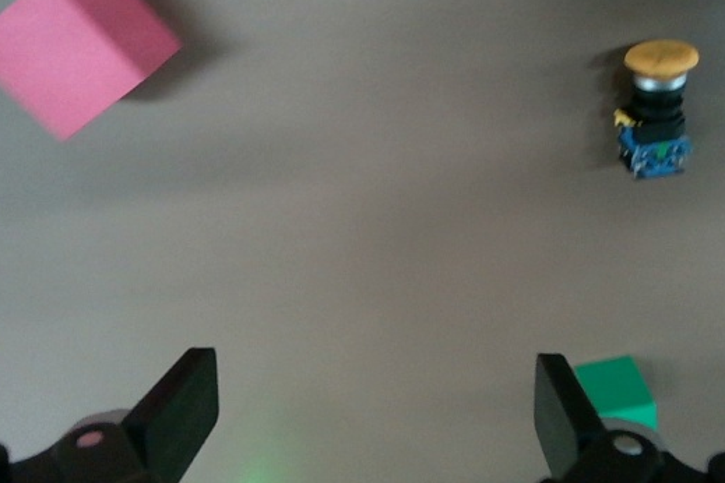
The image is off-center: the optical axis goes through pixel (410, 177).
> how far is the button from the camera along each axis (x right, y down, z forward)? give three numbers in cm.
14.4, -4.1, 31.9
